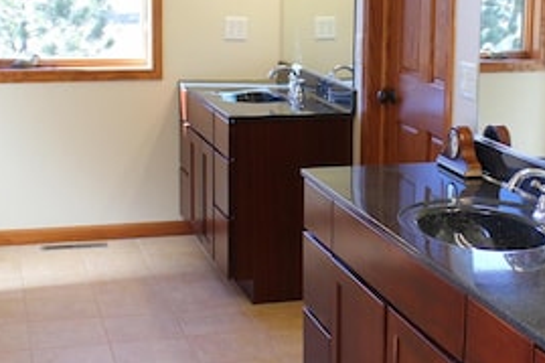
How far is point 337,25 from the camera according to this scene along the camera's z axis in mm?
4789

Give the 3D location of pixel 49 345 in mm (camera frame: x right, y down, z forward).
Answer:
(-858, 632, 4194)

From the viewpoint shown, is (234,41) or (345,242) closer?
(345,242)

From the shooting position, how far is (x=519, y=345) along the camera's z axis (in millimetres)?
2009

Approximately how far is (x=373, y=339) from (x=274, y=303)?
6.05 ft

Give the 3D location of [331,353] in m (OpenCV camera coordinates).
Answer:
(0.18, 0.51, 3.17)

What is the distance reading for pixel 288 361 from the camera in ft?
13.0

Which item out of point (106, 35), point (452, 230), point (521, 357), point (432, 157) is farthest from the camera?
point (106, 35)

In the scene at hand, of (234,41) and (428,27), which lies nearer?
(428,27)

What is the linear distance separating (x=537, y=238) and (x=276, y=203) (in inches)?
77.7

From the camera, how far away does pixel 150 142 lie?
225 inches

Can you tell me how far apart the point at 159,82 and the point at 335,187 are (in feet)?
8.91

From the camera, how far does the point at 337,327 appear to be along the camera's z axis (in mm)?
3108

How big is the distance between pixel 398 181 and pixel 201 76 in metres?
2.69

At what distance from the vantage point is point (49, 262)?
5.31 meters

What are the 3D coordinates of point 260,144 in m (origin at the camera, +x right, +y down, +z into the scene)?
(-0.05, -0.15, 4.47)

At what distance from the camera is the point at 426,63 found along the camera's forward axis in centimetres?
398

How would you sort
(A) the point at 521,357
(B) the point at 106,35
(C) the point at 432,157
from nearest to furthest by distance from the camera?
(A) the point at 521,357
(C) the point at 432,157
(B) the point at 106,35

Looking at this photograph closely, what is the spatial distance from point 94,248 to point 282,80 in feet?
4.29

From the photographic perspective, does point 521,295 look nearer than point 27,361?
Yes

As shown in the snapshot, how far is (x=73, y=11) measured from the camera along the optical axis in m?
5.59

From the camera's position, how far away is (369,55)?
4418 millimetres

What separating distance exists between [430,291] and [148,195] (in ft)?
11.6
